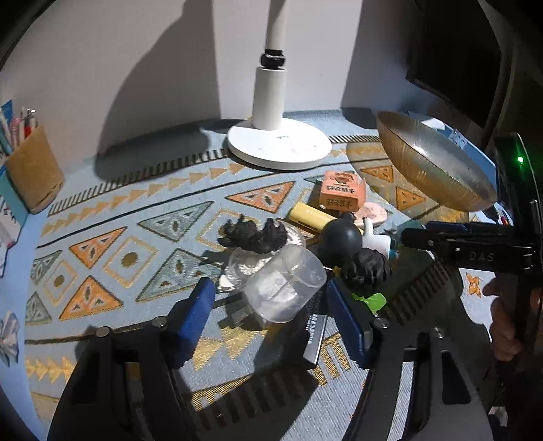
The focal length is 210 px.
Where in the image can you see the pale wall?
(118, 68)

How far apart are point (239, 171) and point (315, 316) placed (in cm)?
18.9

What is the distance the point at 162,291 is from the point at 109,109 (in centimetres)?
30.3

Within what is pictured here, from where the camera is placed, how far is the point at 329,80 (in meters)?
0.34

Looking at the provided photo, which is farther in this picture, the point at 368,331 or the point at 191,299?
the point at 191,299

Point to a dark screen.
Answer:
(455, 57)

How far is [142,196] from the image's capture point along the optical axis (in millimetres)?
211

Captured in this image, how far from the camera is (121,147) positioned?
0.895 feet

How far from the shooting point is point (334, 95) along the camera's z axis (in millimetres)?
369

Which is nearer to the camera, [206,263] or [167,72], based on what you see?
[206,263]

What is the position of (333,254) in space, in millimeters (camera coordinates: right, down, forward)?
(49, 21, 152)

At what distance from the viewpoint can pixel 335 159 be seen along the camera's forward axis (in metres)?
0.29

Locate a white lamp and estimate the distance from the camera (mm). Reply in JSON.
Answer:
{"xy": [279, 144], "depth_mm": 271}

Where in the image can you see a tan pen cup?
(34,176)

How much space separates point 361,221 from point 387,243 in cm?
5.1

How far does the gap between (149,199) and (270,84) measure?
220 mm

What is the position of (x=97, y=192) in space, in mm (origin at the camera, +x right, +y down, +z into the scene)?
(-234, -46, 211)

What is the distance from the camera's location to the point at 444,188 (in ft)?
0.62

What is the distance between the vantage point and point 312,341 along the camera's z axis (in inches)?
4.69

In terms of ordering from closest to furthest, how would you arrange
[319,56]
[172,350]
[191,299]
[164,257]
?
1. [172,350]
2. [191,299]
3. [164,257]
4. [319,56]

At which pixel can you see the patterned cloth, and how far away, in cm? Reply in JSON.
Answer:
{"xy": [112, 244], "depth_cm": 16.5}

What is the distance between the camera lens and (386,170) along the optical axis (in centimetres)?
29.2
